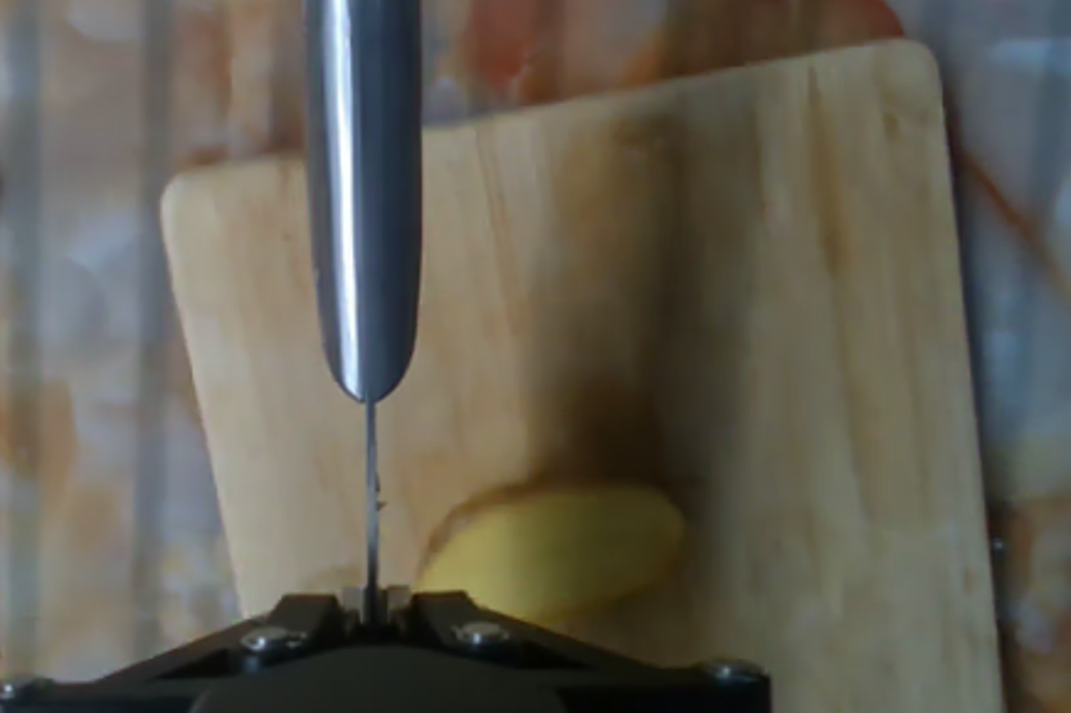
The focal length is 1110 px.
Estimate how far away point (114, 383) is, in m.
0.356
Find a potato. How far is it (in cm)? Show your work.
Position in the image: (554, 551)
Edge pixels: (428, 553), (679, 553)
Size in the image = 679 - 428 = 251 px
Real size: about 7.7 cm
Distance from the camera = focal length * real size / size in the image = 1110 * 7.7 / 251 = 34.1 cm
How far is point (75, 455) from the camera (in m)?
0.358
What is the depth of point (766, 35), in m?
0.348
